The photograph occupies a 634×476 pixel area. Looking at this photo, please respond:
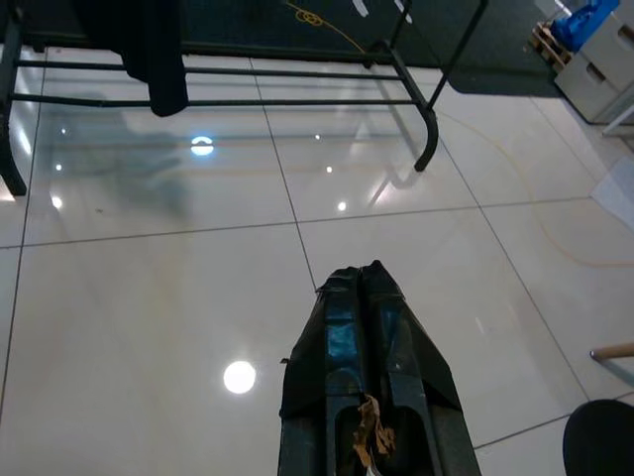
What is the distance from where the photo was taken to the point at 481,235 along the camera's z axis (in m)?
1.071

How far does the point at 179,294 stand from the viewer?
804 mm

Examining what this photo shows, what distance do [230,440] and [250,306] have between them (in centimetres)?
24.6

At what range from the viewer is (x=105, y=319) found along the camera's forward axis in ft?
2.450

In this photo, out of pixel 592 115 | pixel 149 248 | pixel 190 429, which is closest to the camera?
pixel 190 429

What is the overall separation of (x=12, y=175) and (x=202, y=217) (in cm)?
37.8

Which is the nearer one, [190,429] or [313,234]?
[190,429]

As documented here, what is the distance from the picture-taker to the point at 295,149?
3.561 ft

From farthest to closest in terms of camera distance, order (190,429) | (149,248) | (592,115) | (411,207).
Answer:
(592,115), (411,207), (149,248), (190,429)

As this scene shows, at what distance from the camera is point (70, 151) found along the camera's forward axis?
92.5cm

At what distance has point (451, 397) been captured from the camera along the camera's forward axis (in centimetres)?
6.7

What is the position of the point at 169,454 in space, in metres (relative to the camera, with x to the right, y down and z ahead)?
(-0.242, 0.363, 0.652)

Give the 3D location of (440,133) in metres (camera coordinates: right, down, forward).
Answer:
(0.393, -0.318, 1.279)

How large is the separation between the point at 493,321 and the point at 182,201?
77.2cm

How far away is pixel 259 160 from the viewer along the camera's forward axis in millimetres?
1036

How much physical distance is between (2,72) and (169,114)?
0.334m

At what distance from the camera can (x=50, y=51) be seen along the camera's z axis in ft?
3.571

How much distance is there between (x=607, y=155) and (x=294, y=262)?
127.6 centimetres

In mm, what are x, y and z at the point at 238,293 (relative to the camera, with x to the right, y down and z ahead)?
(-164, 125, 829)

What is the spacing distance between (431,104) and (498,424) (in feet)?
2.593

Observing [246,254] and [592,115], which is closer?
[246,254]

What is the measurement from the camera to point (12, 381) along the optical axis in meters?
0.662
